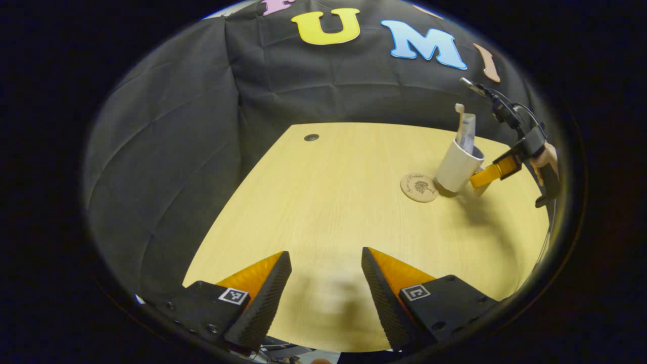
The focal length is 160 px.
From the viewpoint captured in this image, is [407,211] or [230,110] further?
[230,110]

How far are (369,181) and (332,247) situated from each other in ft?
0.66

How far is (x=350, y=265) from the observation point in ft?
0.76

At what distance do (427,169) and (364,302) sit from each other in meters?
0.40

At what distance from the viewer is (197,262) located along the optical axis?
0.23 meters

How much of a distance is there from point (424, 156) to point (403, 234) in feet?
1.02

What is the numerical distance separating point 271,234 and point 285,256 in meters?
0.17

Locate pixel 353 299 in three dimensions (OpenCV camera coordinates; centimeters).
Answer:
(4.6, 19.4, 18.2)

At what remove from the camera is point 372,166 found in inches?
16.48

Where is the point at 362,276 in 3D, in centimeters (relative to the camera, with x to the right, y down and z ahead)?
(6.2, 16.4, 21.1)

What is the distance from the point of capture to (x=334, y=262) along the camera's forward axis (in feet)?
0.78

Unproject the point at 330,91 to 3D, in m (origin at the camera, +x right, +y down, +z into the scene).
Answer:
(0.038, -0.527, 0.681)

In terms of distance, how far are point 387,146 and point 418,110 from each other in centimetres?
41.3

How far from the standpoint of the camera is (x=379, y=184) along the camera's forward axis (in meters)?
0.36

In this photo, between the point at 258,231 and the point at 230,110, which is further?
the point at 230,110

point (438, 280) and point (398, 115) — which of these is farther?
point (398, 115)

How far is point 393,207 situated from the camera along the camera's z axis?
309 millimetres

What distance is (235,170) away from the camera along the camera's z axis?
853 mm

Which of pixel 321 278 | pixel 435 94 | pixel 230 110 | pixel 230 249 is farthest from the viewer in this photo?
pixel 230 110

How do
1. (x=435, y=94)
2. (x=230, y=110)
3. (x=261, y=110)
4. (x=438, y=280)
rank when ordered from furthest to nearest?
(x=261, y=110)
(x=230, y=110)
(x=435, y=94)
(x=438, y=280)

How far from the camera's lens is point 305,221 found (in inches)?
12.18

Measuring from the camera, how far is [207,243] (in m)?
0.27

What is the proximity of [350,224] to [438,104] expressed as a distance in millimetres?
802
